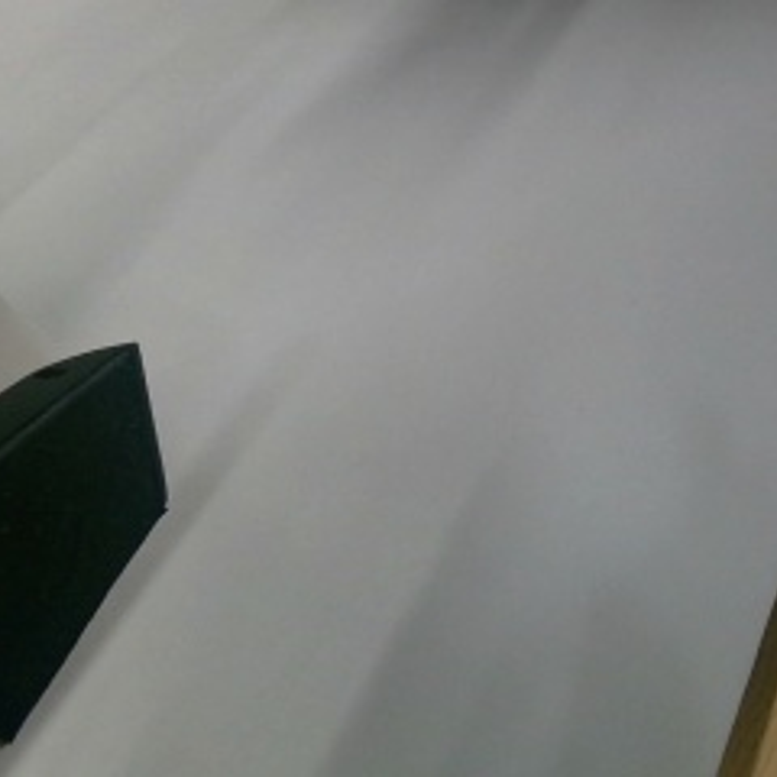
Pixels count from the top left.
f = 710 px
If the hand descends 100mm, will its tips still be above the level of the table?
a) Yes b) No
b
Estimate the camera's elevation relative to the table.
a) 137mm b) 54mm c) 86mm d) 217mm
a
